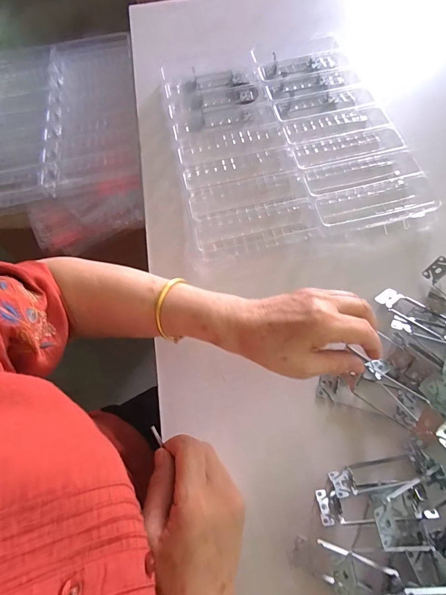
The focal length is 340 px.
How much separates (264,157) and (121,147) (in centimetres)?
25.0

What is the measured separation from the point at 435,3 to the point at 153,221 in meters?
0.802

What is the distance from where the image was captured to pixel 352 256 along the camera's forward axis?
451 mm

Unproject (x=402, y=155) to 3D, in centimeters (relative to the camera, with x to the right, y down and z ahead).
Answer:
(27.2, -21.4, 48.5)

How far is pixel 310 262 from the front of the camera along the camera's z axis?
45.4 centimetres

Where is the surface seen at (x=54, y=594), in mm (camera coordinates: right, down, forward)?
(-93, 165, 204)

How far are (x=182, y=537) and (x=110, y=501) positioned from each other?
0.070 meters

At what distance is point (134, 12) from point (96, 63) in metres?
0.158

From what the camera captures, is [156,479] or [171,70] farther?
[171,70]

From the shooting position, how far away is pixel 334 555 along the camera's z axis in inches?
11.94

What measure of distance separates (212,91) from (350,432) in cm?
59.4

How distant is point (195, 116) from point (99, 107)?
0.632ft

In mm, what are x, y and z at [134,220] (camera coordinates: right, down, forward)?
(-202, -182, 803)

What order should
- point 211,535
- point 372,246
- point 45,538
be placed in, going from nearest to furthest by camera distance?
point 45,538
point 211,535
point 372,246

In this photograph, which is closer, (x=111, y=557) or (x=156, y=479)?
(x=111, y=557)

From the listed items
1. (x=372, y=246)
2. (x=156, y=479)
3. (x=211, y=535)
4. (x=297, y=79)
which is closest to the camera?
(x=211, y=535)

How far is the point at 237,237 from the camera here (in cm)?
47.7

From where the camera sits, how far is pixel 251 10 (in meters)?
0.699

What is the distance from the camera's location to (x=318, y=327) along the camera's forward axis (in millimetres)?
285

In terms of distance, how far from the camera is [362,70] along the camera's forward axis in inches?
31.80

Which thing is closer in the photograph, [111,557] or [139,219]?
[111,557]

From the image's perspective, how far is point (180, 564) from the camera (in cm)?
27.1

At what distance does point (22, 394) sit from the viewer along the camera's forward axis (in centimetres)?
26.2
